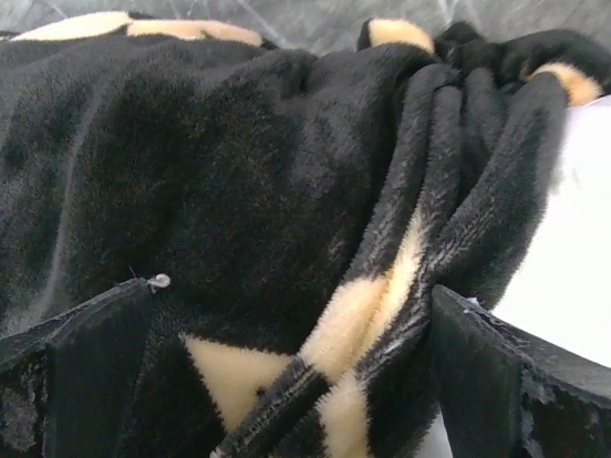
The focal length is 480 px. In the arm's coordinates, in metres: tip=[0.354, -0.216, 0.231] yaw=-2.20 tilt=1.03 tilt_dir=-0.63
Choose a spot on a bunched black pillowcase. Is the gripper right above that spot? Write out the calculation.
Bunched black pillowcase: at (171, 164)
Going straight down, the gripper lands at: (286, 289)
Offset right in the image ≈ -0.038 m
Offset up in the image ≈ 0.040 m
Image right, in the arm's axes = (cos(yaw), sin(yaw)) = (cos(-2.20), sin(-2.20)) = (-0.589, -0.808)
Image up, in the arm's axes = (-sin(yaw), cos(yaw)) = (0.808, -0.589)
Move = offset right * image right + offset up * image up = -0.038 * (-0.589, -0.808) + 0.040 * (0.808, -0.589) = (0.055, 0.007) m
Target = tip + move = (0.354, -0.216) + (0.055, 0.007) = (0.409, -0.209) m
Distance to move = sqrt(0.055^2 + 0.007^2) = 0.055 m
Lined up (within 0.02 m)? 0.055 >= 0.02, so no
